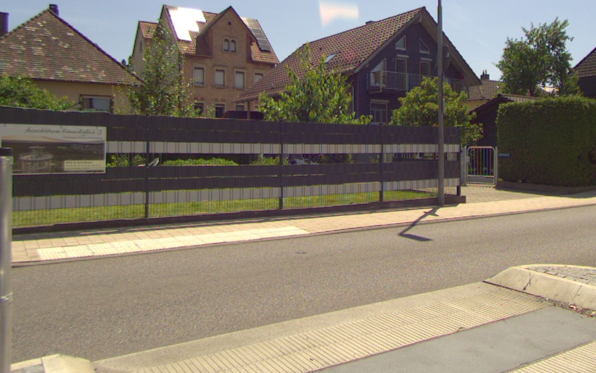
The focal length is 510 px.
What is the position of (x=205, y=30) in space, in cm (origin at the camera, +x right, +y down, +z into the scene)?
(-851, -1379, 4706)

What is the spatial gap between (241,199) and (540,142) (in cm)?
1035

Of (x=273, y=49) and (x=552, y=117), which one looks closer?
(x=552, y=117)

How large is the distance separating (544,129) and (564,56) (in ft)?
43.4

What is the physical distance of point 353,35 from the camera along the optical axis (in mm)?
31489

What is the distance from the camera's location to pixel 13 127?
7674mm

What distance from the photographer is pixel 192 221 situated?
8790 mm

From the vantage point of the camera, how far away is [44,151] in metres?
7.87

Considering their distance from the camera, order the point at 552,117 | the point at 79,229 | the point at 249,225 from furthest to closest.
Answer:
the point at 552,117, the point at 249,225, the point at 79,229

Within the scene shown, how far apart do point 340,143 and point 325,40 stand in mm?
25862

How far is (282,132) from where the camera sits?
9.90 metres

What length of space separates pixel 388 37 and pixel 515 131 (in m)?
13.8

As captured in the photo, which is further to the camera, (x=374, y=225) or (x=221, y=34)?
(x=221, y=34)

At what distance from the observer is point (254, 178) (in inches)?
383

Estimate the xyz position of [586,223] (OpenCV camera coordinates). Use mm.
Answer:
(5337, 654, 9236)

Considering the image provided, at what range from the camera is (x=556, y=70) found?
87.7 feet

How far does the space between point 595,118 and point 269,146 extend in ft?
38.0

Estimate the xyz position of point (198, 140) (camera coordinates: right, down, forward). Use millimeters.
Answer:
(-1726, -780, 9102)

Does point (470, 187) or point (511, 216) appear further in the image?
point (470, 187)

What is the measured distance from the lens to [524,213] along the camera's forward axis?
34.6ft

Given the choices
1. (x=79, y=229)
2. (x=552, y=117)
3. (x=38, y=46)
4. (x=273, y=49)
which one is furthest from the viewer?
(x=273, y=49)

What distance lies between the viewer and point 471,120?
23159mm

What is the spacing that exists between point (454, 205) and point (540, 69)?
18.6 meters
